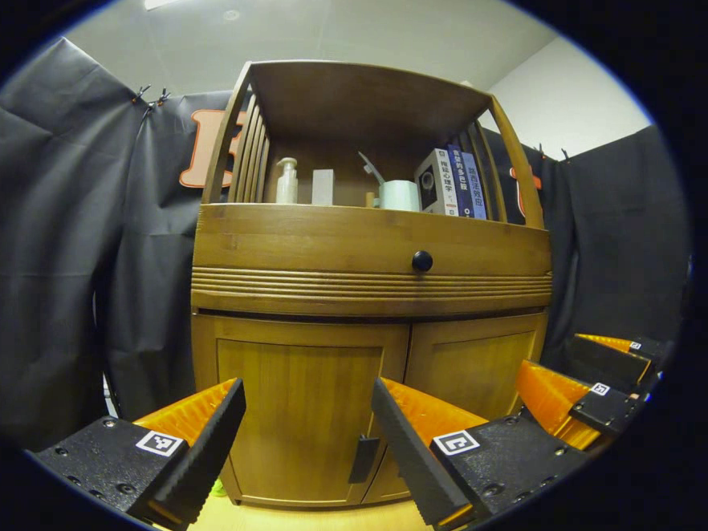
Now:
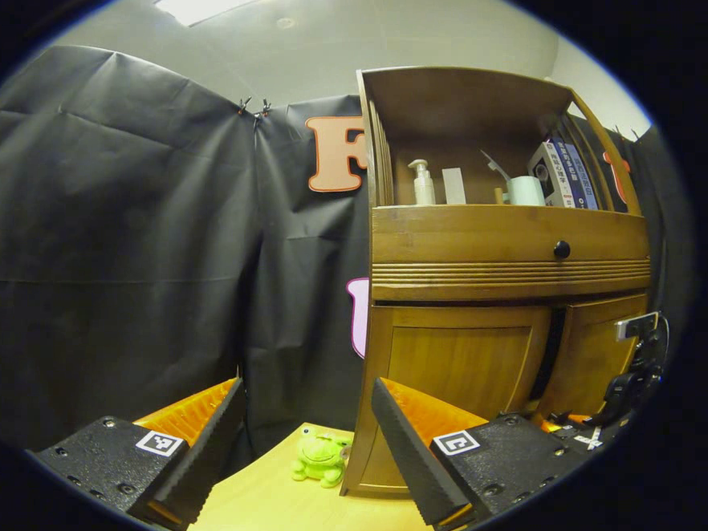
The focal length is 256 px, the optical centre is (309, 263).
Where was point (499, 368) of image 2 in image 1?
[348, 390]
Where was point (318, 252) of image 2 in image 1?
[179, 251]
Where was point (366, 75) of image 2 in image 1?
[254, 67]
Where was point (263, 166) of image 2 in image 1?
[140, 157]
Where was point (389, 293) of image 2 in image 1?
[208, 300]
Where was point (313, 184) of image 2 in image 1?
[184, 179]
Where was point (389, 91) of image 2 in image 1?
[276, 84]
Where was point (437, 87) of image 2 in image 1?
[330, 84]
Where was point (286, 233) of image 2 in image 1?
[149, 229]
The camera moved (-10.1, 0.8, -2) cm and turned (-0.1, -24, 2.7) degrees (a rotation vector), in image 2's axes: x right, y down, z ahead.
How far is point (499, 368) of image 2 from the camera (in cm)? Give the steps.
In image 1: (348, 390)
Lens distortion: too large to triangulate
Estimated depth ≈ 26.6 cm
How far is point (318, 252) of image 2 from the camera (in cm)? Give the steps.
In image 1: (179, 251)
Lens distortion: too large to triangulate
Estimated depth ≈ 79.2 cm
